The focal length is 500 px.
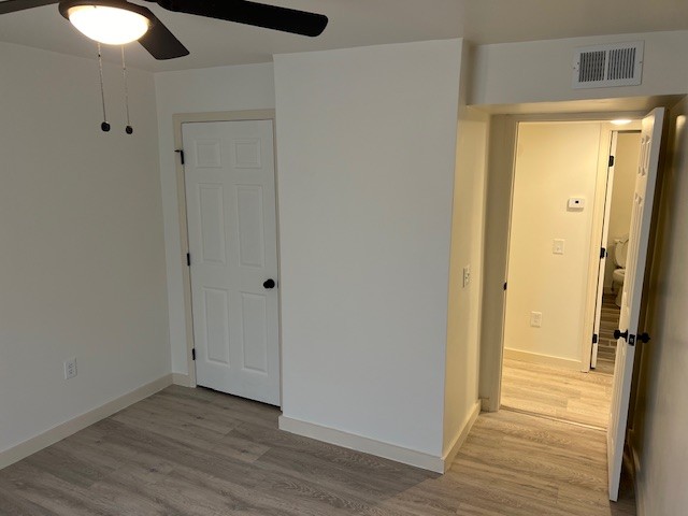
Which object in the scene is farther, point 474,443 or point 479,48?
point 474,443

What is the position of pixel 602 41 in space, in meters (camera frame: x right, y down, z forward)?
(1.23, -1.03, 2.40)

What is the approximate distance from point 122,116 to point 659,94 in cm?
316

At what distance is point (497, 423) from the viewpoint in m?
3.42

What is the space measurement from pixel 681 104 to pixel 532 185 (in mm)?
1836

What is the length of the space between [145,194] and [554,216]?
127 inches

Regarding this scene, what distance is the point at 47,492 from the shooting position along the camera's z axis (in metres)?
2.67

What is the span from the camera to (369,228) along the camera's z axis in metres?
2.82

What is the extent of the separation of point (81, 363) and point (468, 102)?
2.88 metres

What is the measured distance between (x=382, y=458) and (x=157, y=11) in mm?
2583

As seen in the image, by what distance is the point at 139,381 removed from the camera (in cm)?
373

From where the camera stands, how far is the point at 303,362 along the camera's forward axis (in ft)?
10.4

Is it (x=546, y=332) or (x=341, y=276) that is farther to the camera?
(x=546, y=332)

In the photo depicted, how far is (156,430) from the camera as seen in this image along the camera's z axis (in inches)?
130

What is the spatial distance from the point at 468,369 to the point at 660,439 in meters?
1.23

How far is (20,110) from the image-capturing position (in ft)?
9.18

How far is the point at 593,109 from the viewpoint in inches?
114

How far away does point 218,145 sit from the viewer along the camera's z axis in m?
3.49

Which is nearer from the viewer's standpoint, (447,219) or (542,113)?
(447,219)

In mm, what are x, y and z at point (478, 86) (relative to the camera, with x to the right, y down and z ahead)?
(716, -910, 2670)

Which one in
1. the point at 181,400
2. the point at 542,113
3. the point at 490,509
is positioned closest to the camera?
the point at 490,509

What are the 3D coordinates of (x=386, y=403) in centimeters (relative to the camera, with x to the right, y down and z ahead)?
(25, 85, 295)

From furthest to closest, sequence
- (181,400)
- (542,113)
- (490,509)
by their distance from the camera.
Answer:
(181,400) > (542,113) > (490,509)
